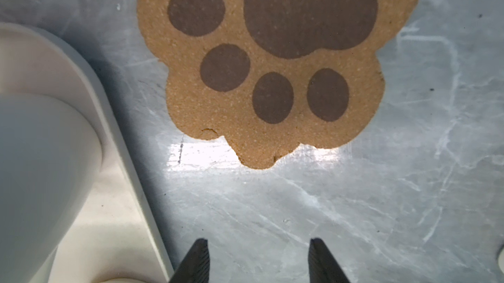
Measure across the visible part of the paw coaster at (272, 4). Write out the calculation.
Actual size: about 11.2 cm
Edge pixels: (145, 41), (386, 41)
Apparent size = 386 - 145 = 241 px
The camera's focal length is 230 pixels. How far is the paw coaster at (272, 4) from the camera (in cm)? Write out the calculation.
Depth = focal length * actual size / apparent size = 230 * 11.2 / 241 = 10.7 cm
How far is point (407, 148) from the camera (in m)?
0.13
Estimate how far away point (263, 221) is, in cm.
15.3
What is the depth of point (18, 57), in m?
0.12
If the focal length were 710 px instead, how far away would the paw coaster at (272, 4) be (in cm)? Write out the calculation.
Depth = focal length * actual size / apparent size = 710 * 11.2 / 241 = 33.0 cm
